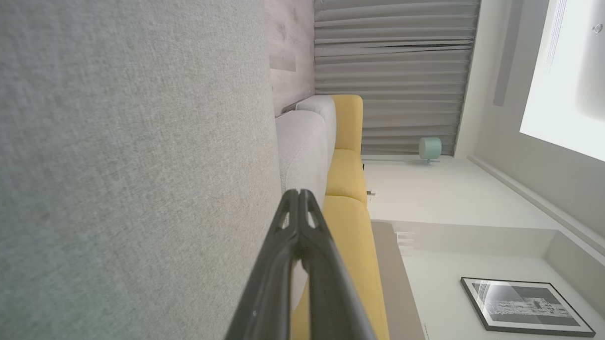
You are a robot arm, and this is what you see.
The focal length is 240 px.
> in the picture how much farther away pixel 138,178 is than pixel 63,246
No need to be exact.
3 cm.
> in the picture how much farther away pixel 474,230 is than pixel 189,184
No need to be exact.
176 cm.
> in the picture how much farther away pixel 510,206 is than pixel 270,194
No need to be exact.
186 cm.
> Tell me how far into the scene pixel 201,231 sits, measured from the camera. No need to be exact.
17 cm.
